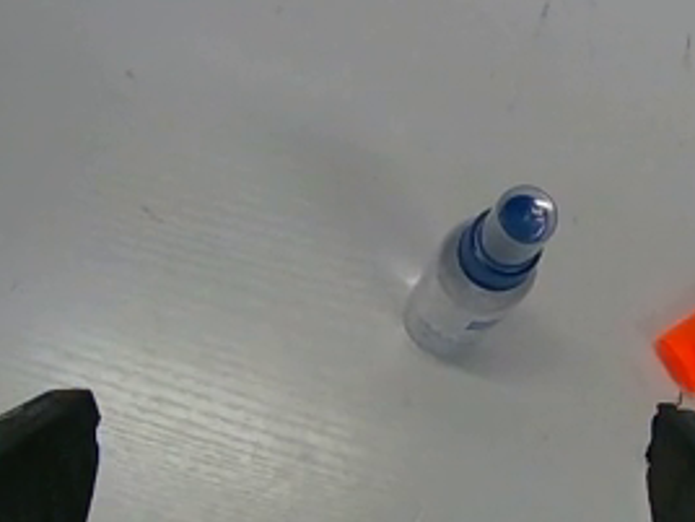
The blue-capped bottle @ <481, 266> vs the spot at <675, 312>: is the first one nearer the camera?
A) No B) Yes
B
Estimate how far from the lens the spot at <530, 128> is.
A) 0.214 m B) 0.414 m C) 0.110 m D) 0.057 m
B
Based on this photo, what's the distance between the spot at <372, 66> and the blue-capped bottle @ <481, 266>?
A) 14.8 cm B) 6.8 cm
A
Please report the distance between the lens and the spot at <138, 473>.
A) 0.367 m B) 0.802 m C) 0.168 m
A
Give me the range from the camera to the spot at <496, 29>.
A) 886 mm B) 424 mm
B
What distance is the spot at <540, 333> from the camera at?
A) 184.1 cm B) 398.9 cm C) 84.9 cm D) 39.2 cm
D
